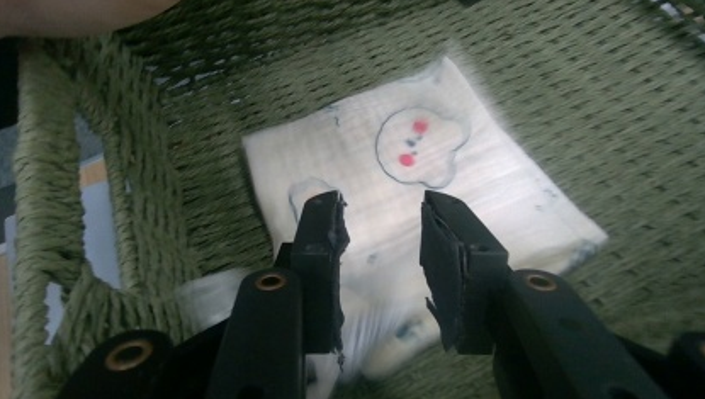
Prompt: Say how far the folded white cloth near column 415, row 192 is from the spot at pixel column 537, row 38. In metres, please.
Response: 0.17m

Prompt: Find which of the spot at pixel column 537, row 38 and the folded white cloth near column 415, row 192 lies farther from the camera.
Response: the spot at pixel column 537, row 38

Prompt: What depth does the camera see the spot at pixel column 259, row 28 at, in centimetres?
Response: 25cm

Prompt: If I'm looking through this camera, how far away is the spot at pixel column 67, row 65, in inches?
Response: 6in

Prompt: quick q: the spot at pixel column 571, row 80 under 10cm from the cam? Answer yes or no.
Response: no

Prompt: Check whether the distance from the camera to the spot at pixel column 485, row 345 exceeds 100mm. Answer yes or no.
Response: no

